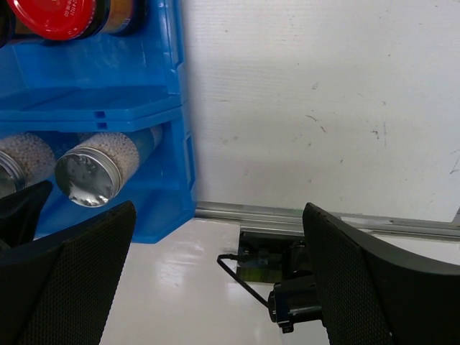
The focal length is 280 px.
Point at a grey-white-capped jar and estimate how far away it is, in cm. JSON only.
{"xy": [93, 172], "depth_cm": 24.9}
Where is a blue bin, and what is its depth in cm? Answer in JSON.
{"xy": [101, 83], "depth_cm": 36.3}
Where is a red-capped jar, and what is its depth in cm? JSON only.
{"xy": [56, 19], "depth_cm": 20.8}
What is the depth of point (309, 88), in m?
0.35
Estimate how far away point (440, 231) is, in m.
0.43
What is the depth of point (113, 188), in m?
0.26
